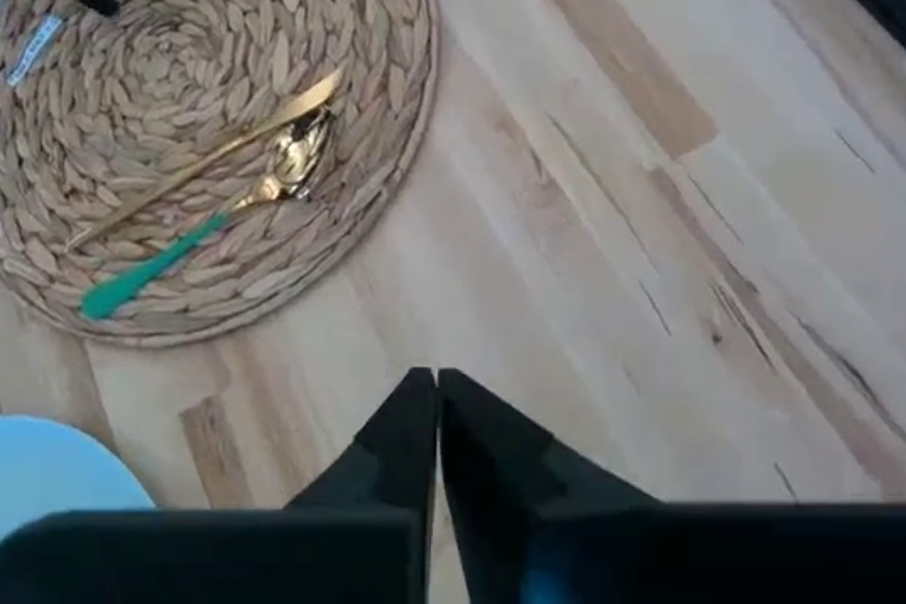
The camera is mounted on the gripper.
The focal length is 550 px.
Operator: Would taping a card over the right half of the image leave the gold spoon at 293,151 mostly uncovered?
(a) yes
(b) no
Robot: a
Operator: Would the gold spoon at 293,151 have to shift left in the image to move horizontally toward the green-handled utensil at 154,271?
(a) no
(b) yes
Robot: b
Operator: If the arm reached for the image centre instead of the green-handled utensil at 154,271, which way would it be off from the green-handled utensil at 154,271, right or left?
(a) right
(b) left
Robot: a
